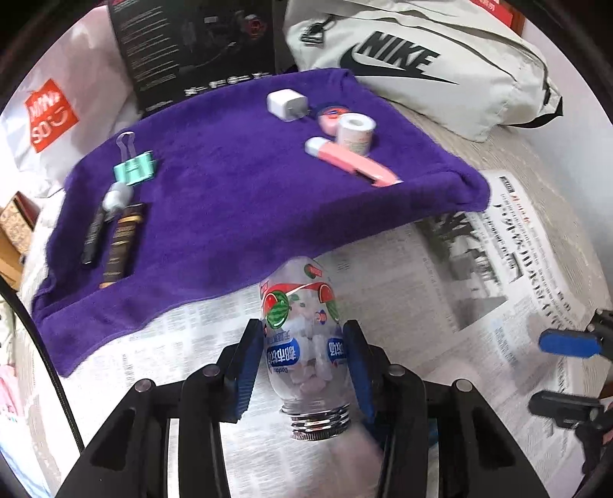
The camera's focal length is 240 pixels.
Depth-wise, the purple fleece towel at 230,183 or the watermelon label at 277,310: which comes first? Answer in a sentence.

Comparing the purple fleece towel at 230,183 with the watermelon label at 277,310, the nearer to the camera is the watermelon label.

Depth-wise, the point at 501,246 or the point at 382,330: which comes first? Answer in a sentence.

Comparing the point at 501,246 with the point at 382,330, the nearer to the camera is the point at 382,330.

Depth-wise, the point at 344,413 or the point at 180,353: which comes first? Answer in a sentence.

Comparing the point at 344,413 with the point at 180,353, the nearer to the camera is the point at 344,413.

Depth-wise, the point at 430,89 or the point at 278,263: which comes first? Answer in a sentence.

Comparing the point at 430,89 with the point at 278,263, the nearer to the camera is the point at 278,263.

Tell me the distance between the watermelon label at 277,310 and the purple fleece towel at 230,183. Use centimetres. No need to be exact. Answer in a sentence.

The real-world distance between the watermelon label at 277,310 and the purple fleece towel at 230,183 is approximately 12 cm.

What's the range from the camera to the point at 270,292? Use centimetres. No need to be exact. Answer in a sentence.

Looking through the camera, the point at 270,292 is about 10 cm away.

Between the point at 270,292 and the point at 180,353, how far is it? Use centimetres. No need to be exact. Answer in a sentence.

The 3D distance between the point at 180,353 and the point at 270,292 comes to 7 cm.

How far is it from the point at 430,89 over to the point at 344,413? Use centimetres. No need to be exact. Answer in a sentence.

The distance from the point at 430,89 to the point at 344,413 is 32 cm.

